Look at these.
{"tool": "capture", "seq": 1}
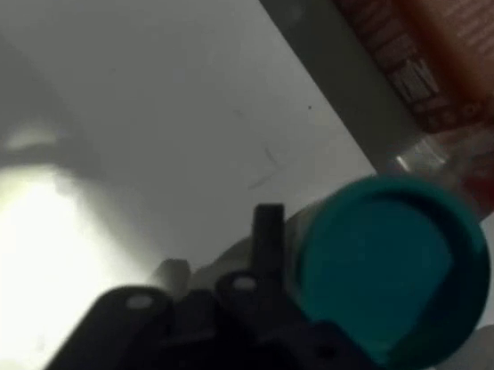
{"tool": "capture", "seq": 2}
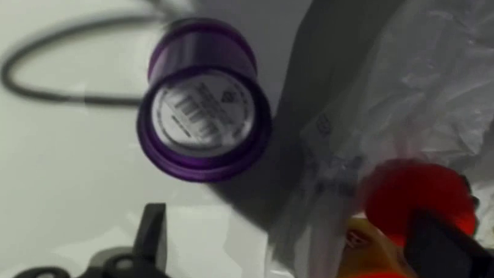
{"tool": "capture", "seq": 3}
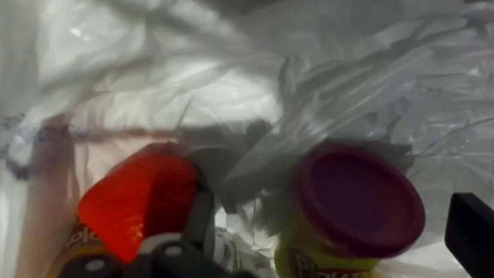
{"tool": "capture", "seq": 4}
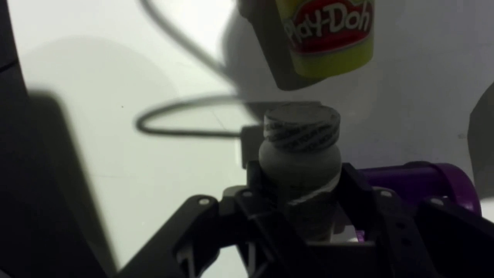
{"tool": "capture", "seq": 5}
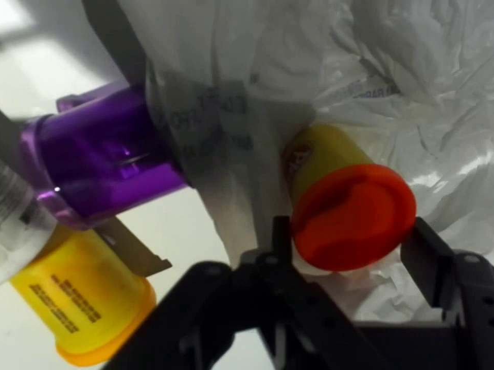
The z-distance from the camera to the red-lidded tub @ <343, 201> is 5.5 inches.
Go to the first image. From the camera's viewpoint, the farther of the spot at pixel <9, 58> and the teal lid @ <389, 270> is the spot at pixel <9, 58>.
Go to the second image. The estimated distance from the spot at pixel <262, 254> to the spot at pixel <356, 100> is 5.1 inches.
